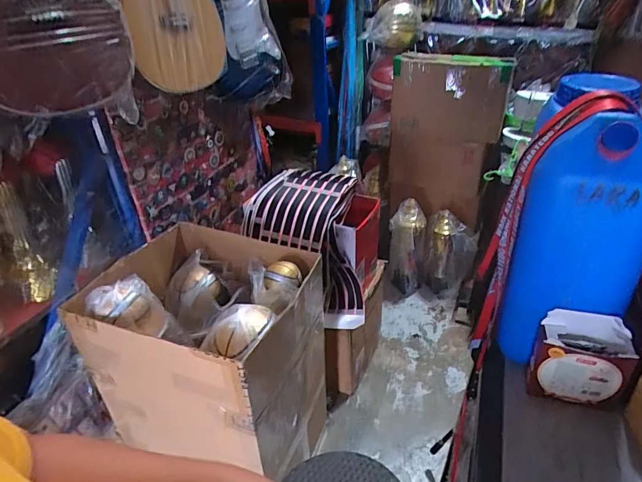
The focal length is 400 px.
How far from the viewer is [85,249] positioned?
128.8 centimetres

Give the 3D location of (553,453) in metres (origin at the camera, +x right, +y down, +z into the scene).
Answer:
(0.336, 0.307, 0.554)

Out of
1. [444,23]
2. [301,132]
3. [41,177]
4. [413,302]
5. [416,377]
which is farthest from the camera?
[301,132]

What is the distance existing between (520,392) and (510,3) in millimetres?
2301

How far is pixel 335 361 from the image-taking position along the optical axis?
4.851 ft

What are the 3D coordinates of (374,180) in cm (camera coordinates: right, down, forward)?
(27.4, -30.5, 204.2)

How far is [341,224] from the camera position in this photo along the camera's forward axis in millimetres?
1307

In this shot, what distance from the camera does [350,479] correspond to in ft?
2.811

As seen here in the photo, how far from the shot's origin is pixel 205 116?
1512 millimetres

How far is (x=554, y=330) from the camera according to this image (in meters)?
0.582

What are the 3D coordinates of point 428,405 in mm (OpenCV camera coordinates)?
(404, 612, 1474)

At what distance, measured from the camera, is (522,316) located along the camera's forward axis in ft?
2.090

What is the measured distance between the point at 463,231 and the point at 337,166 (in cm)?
72.2

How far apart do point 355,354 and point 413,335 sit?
428mm

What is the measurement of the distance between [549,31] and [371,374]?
6.786 feet

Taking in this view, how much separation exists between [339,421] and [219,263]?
0.729m

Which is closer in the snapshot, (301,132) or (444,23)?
(444,23)

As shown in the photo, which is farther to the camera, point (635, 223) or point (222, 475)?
point (635, 223)

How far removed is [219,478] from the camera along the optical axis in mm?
362

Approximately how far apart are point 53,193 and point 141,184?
0.236m

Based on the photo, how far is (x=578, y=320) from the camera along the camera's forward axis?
1.844 ft

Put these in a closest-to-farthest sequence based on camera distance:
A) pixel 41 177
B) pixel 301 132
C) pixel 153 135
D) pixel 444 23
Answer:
pixel 41 177
pixel 153 135
pixel 444 23
pixel 301 132

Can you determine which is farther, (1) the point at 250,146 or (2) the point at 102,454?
(1) the point at 250,146
